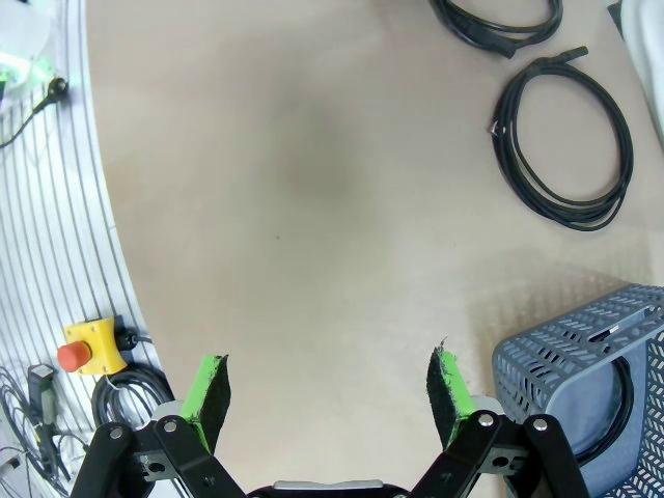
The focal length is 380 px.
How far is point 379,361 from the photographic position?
0.324 metres

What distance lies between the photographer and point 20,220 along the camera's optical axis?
0.474 metres

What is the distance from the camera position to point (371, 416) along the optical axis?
32.9 centimetres

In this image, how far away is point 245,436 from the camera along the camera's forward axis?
0.334 m

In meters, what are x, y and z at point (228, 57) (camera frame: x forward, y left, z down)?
(0.308, 0.095, -0.186)

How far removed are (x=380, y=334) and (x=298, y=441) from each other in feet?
0.441

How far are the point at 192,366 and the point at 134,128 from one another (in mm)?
238

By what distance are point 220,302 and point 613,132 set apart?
1.427 feet

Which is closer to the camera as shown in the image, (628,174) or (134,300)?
(628,174)

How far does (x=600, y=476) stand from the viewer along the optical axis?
1.066ft

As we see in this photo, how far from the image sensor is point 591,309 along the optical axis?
0.294 meters

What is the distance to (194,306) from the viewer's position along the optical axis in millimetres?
326

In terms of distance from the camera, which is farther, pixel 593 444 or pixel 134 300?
pixel 134 300

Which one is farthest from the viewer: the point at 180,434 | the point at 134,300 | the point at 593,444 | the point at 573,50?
the point at 134,300

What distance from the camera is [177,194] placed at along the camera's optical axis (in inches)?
12.55

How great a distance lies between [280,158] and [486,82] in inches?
8.01

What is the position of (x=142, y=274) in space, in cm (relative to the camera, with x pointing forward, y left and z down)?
(32.6, 17.9, 1.7)

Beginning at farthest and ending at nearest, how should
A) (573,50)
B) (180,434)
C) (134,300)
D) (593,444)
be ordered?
(134,300) → (593,444) → (573,50) → (180,434)

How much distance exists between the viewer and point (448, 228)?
0.314 meters

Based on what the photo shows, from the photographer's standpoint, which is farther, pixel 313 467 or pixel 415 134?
pixel 313 467

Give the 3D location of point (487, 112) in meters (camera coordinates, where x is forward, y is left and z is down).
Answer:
(0.304, -0.143, -0.131)

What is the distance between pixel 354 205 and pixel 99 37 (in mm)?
344

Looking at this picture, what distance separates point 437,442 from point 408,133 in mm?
295
